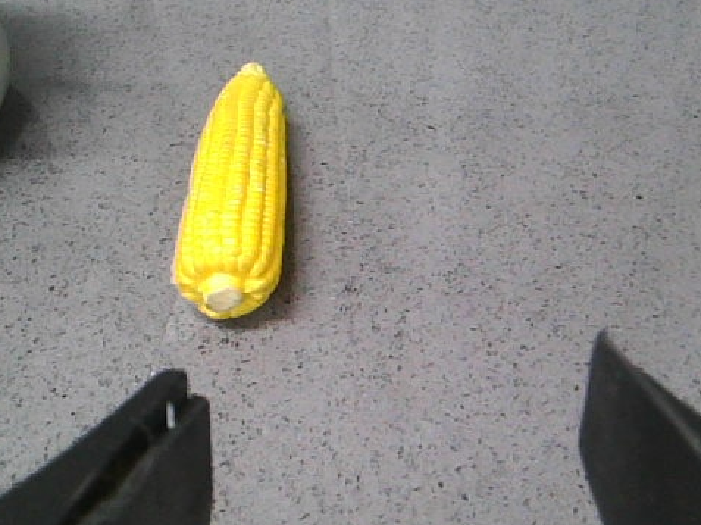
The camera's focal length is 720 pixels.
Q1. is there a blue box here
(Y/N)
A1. N

Q2. Would a ruler show the corn at (237,191) as wider than 70 millimeters? (Y/N)
A2. N

